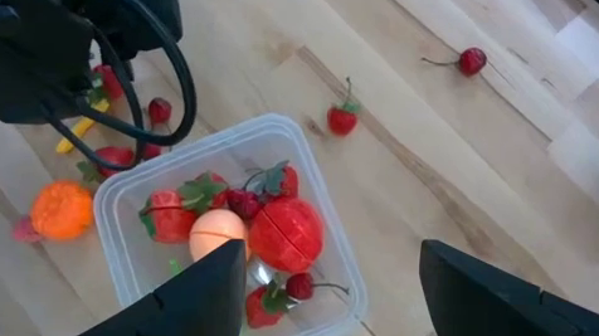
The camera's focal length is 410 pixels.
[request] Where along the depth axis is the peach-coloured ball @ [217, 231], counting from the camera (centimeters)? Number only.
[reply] 31.2
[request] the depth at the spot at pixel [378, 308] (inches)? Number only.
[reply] 13.5
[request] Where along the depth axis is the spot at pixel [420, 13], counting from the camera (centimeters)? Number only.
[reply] 39.4
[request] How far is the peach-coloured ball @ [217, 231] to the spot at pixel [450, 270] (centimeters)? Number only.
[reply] 24.4
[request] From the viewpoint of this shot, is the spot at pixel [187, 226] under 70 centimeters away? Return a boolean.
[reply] True
